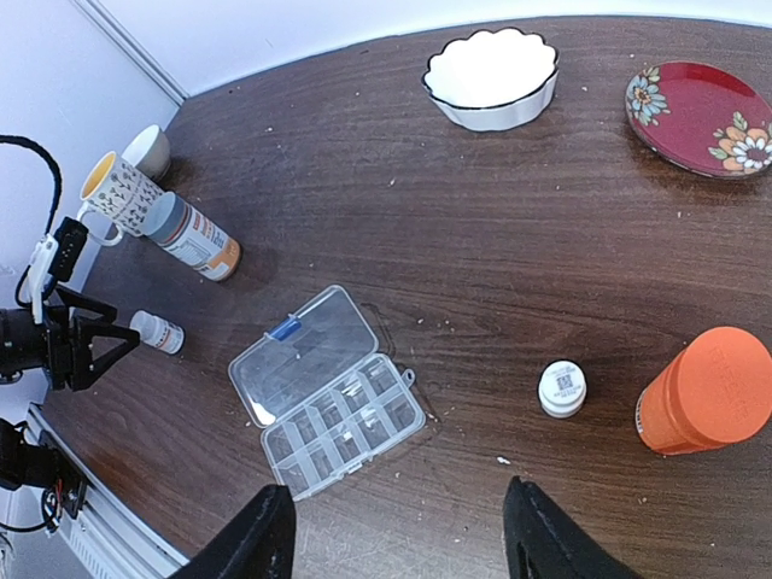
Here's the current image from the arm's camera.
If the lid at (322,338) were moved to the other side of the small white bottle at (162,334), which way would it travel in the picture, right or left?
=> left
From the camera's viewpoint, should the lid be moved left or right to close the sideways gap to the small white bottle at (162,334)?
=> left
